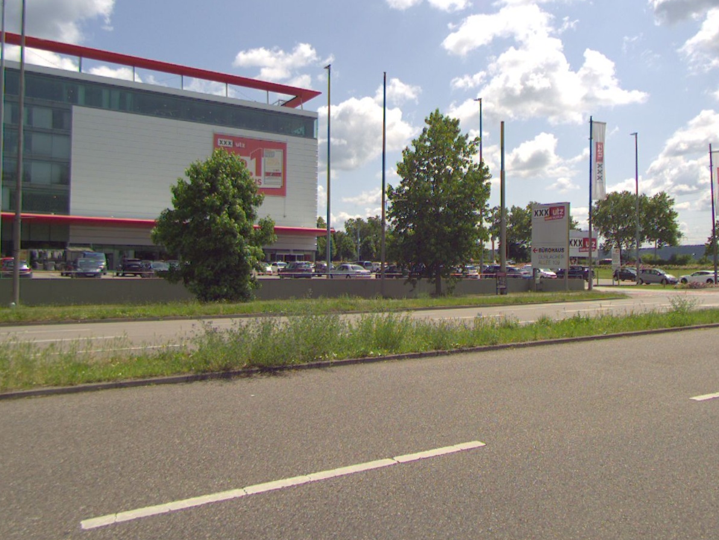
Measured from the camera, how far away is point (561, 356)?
28.5 feet

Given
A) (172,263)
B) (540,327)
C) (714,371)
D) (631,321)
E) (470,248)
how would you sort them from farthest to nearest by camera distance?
(470,248) > (172,263) > (631,321) > (540,327) > (714,371)

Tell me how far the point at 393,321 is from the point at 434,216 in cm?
2424

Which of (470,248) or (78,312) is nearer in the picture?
(78,312)

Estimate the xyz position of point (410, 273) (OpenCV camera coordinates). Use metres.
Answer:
(2.94, 0.20, 33.91)

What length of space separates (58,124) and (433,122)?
6173 centimetres

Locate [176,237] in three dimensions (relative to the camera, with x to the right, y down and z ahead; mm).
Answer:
(-7989, -1392, 26149)

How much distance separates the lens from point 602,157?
3977 centimetres

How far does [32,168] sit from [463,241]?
63556 millimetres

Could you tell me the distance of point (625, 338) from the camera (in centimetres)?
1046

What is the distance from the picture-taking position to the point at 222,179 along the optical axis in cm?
2558

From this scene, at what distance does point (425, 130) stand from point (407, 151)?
154 centimetres

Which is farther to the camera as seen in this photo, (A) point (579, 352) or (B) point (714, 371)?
(A) point (579, 352)

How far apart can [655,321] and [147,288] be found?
25.4 metres

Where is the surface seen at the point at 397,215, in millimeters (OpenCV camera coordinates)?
(2175, -2974, 33734)

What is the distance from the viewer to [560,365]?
7.93m

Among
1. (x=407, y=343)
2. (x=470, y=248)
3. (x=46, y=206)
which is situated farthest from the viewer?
(x=46, y=206)

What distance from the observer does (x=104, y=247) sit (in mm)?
79172

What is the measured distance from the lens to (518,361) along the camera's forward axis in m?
8.15

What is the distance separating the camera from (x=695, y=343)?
32.7 ft

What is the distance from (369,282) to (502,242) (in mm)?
8867

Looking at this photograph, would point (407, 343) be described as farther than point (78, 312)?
No

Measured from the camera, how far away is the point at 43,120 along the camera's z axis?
247ft
